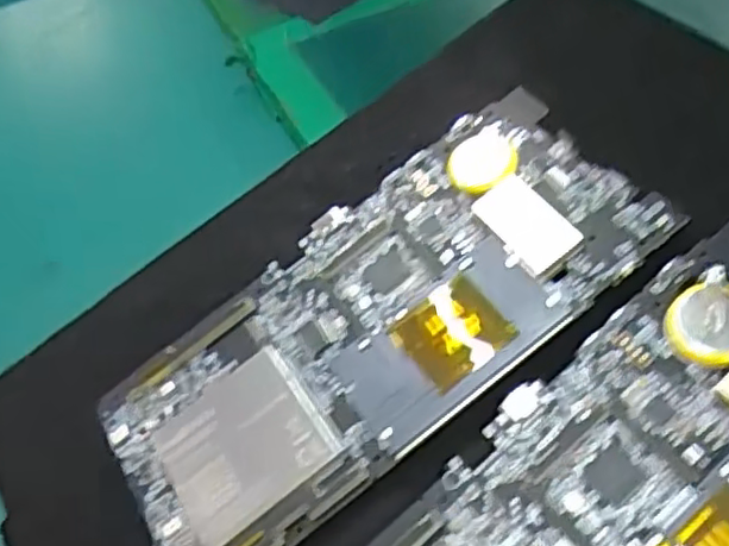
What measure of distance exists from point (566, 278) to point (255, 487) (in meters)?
0.10

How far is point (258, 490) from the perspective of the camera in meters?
0.20

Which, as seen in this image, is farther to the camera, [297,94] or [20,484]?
[297,94]

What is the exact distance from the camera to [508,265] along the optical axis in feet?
0.66

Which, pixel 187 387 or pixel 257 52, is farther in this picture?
pixel 257 52

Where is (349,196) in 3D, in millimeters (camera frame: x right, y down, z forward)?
(-4, -23, 232)

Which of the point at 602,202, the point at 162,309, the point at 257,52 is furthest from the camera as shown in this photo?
the point at 257,52

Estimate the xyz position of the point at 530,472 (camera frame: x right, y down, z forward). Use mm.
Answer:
(38, 46, 178)

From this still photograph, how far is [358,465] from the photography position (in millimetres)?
192

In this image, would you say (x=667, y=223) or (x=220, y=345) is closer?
(x=667, y=223)

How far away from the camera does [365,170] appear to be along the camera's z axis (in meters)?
0.24

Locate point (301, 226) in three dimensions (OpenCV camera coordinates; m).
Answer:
(-0.019, -0.014, 0.235)

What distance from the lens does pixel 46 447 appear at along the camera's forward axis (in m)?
0.23

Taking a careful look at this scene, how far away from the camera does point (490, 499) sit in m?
0.18

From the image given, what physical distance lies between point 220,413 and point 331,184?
78 mm

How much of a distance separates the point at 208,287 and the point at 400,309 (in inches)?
2.54

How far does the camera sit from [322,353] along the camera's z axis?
21.0cm

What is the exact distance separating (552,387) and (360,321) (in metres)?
0.06

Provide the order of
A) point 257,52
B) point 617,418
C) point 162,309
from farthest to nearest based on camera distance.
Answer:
point 257,52 → point 162,309 → point 617,418

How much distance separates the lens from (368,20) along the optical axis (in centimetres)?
41.0

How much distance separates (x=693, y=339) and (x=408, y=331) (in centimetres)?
7.0

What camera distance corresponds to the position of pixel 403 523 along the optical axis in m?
0.18

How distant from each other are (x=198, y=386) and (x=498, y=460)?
8.7 cm
